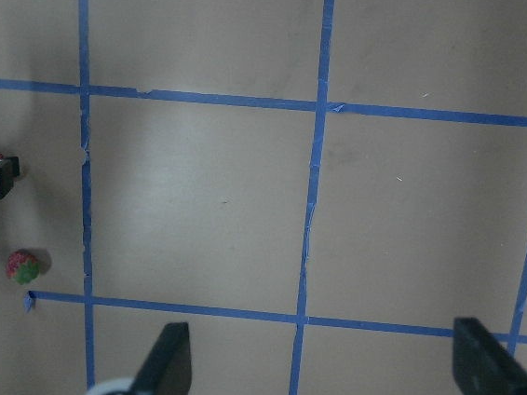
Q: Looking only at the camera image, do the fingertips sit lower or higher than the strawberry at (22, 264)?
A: lower
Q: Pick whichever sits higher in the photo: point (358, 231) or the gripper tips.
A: point (358, 231)
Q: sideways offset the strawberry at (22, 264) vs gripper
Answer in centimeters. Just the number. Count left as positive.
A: +30.0
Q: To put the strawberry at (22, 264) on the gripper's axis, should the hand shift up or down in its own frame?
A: down
